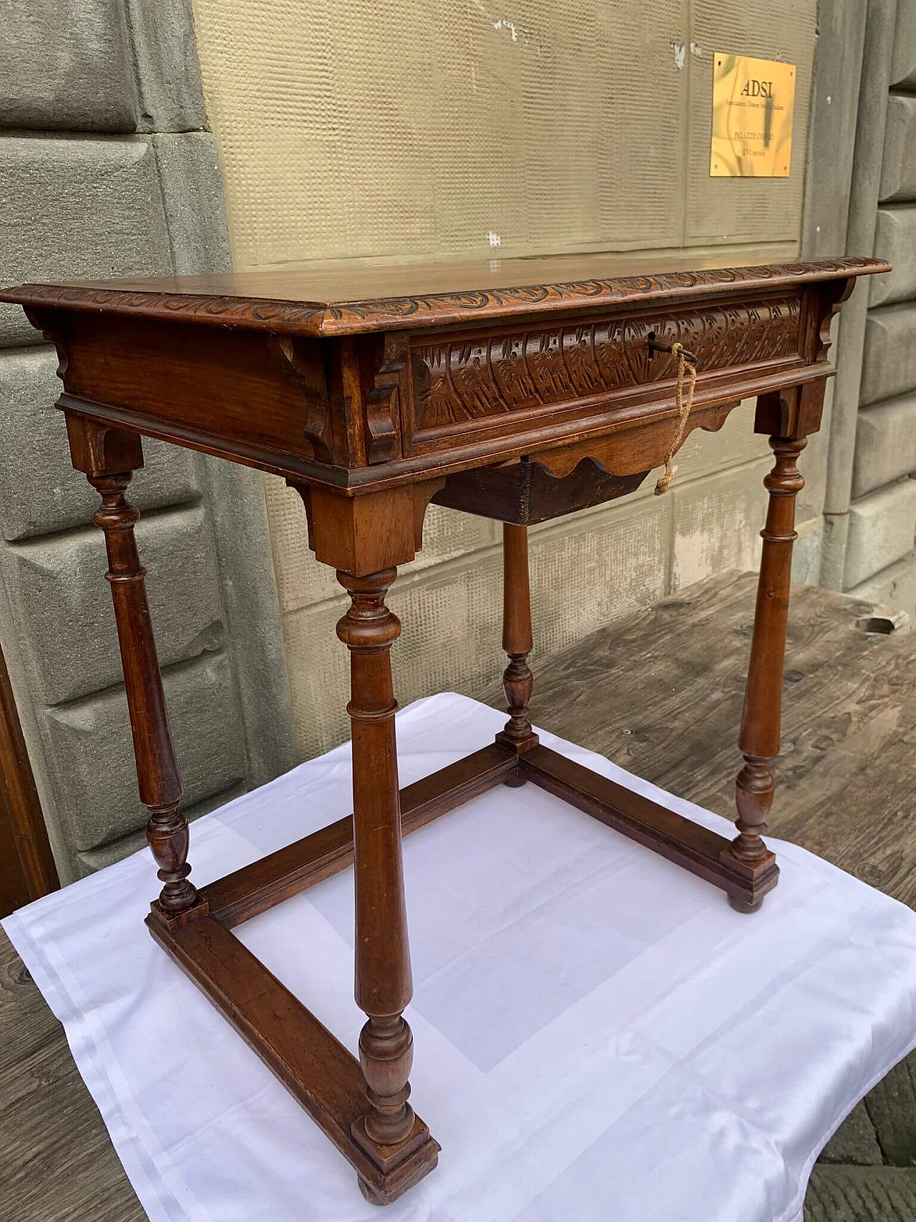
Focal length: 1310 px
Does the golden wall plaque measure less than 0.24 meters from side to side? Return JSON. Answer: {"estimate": true}
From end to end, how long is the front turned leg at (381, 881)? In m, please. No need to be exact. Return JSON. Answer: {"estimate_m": 0.5}
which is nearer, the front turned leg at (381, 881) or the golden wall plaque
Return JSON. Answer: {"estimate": "front turned leg"}
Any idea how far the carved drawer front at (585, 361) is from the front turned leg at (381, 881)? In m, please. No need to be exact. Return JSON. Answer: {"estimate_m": 0.5}
